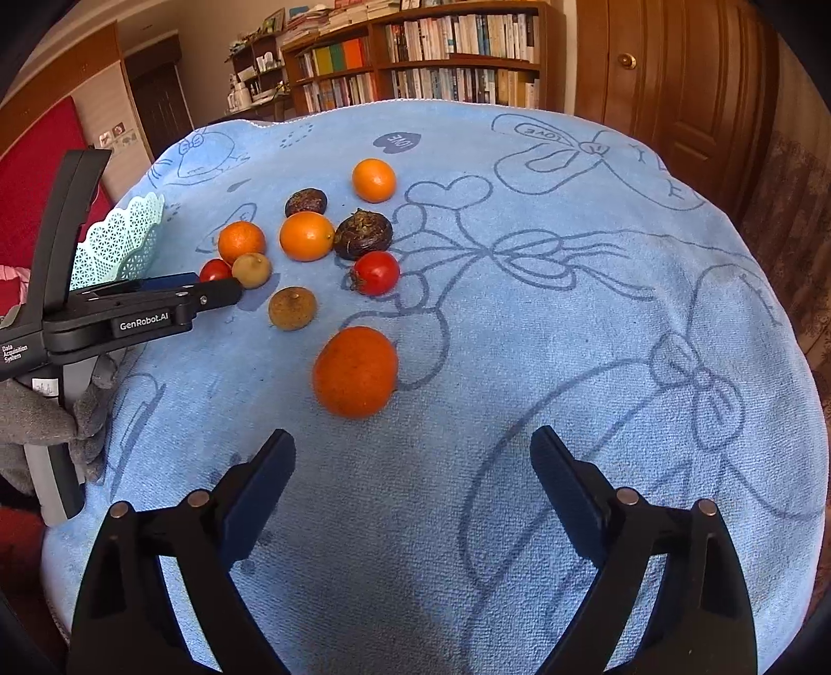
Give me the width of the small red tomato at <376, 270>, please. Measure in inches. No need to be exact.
1
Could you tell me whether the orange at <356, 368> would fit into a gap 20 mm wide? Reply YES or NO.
NO.
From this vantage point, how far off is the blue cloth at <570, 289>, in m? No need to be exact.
0.18
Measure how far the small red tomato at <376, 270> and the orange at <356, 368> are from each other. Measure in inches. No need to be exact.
3
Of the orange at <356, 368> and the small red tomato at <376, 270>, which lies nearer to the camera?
orange
